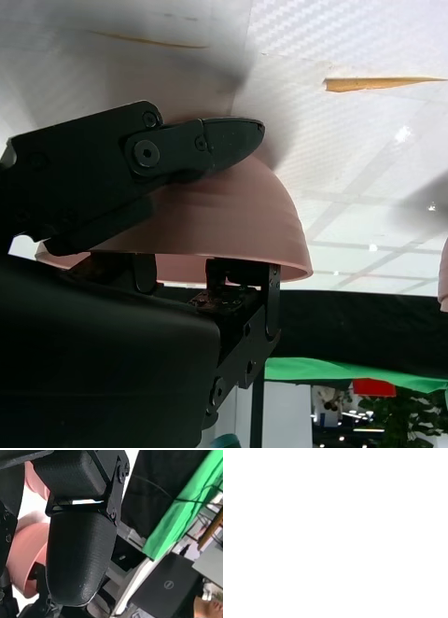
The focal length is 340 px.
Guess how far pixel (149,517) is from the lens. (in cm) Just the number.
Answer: 119
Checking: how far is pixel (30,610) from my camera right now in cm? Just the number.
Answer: 43
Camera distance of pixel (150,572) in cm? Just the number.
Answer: 164
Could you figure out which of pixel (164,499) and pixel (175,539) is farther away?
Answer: pixel (175,539)
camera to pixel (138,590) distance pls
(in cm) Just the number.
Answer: 162
